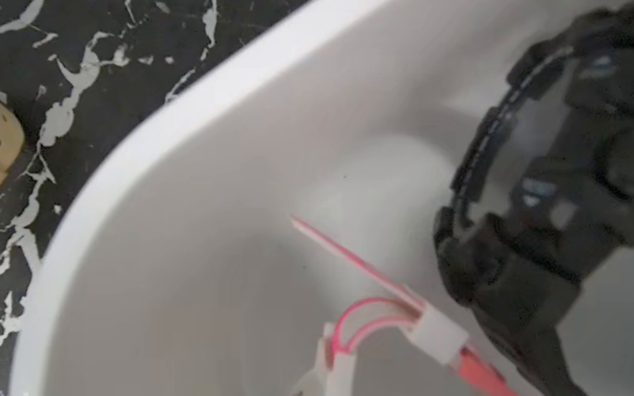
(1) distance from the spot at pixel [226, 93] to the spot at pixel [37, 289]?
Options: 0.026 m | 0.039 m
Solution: 0.039 m
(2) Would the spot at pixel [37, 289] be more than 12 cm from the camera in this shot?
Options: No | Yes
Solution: No
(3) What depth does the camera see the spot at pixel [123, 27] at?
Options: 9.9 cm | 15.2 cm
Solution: 15.2 cm
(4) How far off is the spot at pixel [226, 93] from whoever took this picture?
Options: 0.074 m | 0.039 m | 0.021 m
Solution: 0.074 m
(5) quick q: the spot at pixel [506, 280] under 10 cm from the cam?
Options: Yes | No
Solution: Yes
